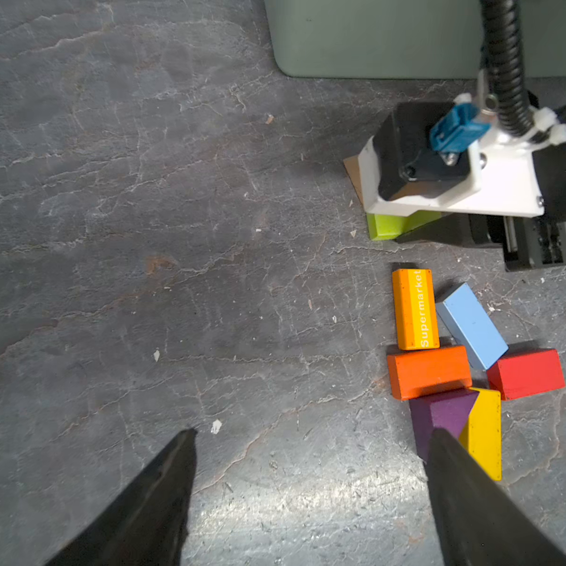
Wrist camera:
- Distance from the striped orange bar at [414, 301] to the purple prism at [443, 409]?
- 3 inches
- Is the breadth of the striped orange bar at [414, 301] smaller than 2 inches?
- yes
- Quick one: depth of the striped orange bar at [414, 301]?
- 10 inches
